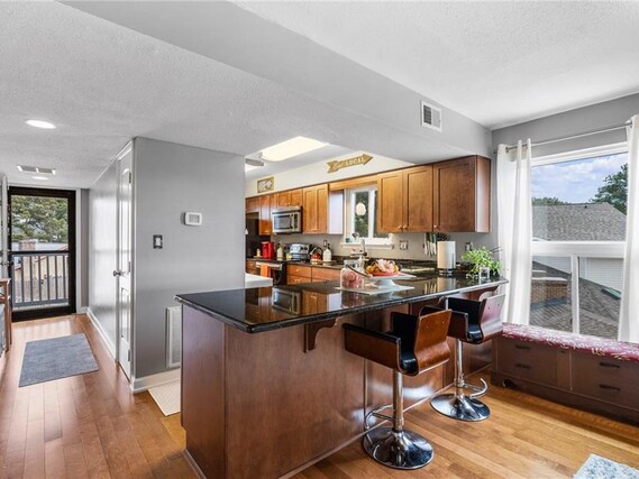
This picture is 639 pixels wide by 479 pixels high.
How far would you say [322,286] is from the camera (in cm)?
255

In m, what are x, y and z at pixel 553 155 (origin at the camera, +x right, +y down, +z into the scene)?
(2.26, -0.82, 3.40)

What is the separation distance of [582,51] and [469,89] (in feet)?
2.31

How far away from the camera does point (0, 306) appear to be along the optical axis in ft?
11.6

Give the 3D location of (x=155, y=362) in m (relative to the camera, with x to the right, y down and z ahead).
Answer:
(-1.48, 1.11, 3.00)

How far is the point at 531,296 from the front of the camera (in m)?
3.56

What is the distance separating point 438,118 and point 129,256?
9.90ft

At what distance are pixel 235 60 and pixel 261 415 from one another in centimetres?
183

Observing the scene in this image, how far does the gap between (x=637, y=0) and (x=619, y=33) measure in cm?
31

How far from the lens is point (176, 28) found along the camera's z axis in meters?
1.50

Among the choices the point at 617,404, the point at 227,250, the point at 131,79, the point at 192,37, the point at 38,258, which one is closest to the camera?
the point at 192,37

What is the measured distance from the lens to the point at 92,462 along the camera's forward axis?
192 cm

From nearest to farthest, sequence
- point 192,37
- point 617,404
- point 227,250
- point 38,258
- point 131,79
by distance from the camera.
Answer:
point 192,37
point 131,79
point 617,404
point 227,250
point 38,258

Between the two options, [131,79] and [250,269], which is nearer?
[131,79]

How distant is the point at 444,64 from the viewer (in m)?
2.36

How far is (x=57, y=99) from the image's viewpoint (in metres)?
2.06

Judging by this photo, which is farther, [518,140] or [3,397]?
[518,140]

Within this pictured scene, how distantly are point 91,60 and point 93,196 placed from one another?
4454 mm

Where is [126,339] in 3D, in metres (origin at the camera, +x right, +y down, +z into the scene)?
(-1.86, 0.96, 3.18)

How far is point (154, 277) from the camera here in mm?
2971

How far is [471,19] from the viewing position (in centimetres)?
189

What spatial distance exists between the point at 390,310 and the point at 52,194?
6.06m

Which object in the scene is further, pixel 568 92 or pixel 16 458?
pixel 568 92
